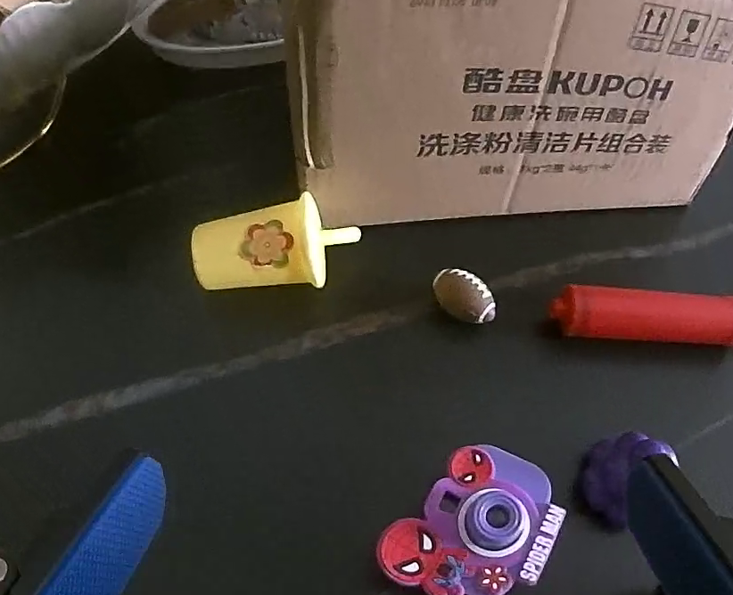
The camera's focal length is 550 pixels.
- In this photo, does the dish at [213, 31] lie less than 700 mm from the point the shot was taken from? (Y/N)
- Y
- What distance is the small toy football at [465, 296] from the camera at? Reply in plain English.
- 235 mm or so.
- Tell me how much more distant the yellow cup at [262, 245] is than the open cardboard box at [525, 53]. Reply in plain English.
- Around 31 mm, I think.
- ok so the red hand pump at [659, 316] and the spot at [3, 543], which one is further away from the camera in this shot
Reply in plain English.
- The red hand pump at [659, 316] sits farther back.
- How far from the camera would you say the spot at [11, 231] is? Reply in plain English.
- Around 284 mm.
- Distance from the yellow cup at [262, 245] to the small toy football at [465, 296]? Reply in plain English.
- About 89 mm.
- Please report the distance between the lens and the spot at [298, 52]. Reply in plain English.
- That's 194 mm.
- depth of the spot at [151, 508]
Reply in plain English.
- Somewhere near 103 mm.
